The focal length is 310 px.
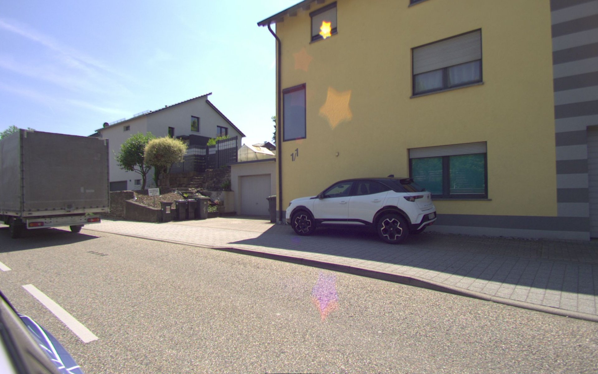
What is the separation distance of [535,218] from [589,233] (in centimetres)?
95

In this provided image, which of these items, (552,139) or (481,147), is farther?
(481,147)

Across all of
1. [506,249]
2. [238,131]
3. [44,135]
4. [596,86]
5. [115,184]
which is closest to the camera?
[506,249]

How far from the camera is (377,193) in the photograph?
7.40 m

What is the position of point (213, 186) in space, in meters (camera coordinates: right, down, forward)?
(-4.79, 0.05, 18.49)

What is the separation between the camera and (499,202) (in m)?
7.64

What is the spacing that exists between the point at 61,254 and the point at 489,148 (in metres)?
10.9

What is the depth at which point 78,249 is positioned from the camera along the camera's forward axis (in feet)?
27.0

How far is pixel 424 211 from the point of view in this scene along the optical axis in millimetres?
7052

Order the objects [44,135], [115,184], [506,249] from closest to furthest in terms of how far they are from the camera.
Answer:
[506,249], [44,135], [115,184]

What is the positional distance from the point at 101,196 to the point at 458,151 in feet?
35.0

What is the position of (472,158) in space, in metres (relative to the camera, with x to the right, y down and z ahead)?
(4.70, -0.71, 8.22)

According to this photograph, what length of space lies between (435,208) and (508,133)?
2463 mm

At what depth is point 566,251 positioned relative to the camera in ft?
18.9

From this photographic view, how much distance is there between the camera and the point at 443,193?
866 cm

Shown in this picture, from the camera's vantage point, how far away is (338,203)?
7916 mm

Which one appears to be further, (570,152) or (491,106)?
(491,106)

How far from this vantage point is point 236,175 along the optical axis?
56.4ft

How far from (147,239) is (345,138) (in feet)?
22.7

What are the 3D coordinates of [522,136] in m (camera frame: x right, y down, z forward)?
(5.44, -1.13, 7.40)

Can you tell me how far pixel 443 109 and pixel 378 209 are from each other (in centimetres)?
354

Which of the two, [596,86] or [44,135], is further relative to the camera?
[44,135]

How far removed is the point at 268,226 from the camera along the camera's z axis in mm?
11462
